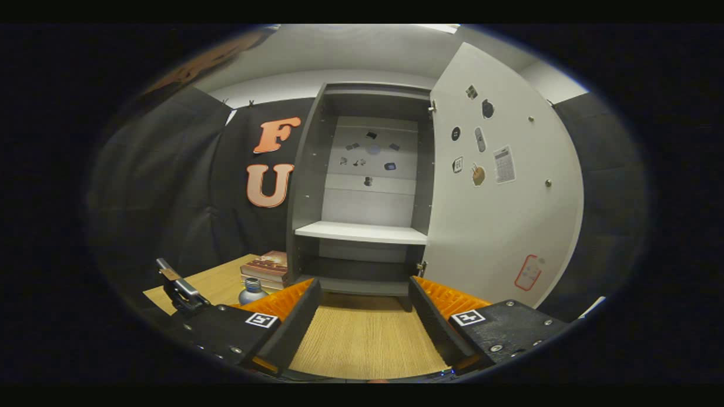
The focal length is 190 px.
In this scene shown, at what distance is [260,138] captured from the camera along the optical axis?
3.220 feet

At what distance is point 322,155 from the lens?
0.699 metres

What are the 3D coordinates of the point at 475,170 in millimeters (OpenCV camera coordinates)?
(196, -67, 275)

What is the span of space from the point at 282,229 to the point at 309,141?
68.0 centimetres

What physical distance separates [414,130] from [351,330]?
3.152ft

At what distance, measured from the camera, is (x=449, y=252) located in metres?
0.357

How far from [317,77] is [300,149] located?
4.201 feet

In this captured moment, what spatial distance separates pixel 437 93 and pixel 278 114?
0.986 metres

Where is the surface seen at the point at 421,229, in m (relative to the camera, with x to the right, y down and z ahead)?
(0.211, 0.105, 0.625)

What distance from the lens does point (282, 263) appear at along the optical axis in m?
0.660

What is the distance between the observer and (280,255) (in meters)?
0.767

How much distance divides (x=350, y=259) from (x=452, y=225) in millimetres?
582

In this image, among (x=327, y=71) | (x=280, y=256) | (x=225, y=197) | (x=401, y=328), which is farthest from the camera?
(x=327, y=71)

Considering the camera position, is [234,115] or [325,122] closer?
[325,122]

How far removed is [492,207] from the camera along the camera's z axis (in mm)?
229

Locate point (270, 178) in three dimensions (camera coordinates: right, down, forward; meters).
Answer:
(-0.538, -0.171, 0.985)

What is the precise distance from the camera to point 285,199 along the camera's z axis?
993mm

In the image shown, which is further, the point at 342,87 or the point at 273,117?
the point at 273,117

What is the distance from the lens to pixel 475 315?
2.48 inches

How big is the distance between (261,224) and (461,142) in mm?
1086

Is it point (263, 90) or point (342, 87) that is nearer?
point (342, 87)

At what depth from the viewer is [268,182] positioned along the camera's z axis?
0.985 metres

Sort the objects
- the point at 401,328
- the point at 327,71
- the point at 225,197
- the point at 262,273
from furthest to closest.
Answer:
the point at 327,71
the point at 225,197
the point at 262,273
the point at 401,328
